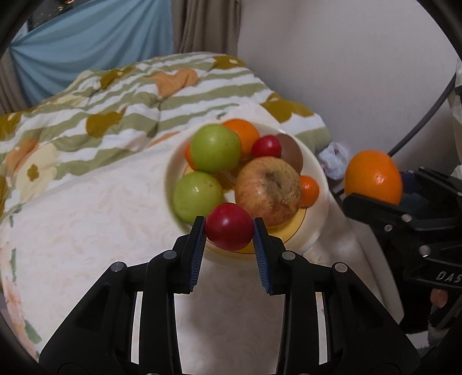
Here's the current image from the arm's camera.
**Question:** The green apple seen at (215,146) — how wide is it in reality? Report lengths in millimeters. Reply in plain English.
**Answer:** Measured across, the green apple seen at (215,146) comes to 51 millimeters.

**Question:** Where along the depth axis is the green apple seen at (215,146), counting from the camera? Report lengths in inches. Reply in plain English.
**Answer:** The distance between the lens and the green apple seen at (215,146) is 6.5 inches.

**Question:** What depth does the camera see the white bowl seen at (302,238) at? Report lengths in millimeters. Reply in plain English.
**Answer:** Relative to the camera, the white bowl seen at (302,238) sits at a depth of 171 millimeters.

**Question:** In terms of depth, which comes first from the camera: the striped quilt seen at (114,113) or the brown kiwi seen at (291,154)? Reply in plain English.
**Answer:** Comparing the striped quilt seen at (114,113) and the brown kiwi seen at (291,154), the smaller distance from the camera belongs to the brown kiwi.

